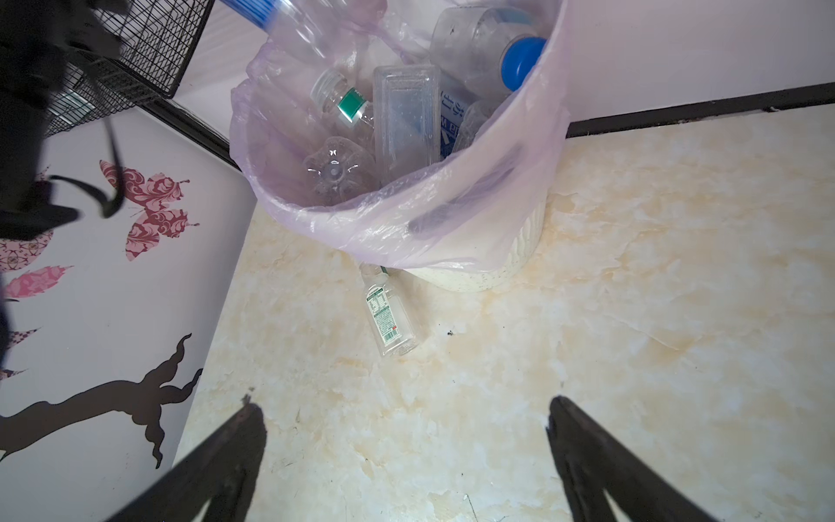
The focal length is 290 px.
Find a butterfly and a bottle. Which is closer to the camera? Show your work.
Butterfly: pixel (152, 192), depth ≈ 59.8 cm
Bottle: pixel (395, 334), depth ≈ 39.4 cm
Depths: 39.4 < 59.8
Answer: bottle
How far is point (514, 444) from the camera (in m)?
0.349
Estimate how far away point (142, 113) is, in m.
0.581
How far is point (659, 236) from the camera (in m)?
0.352
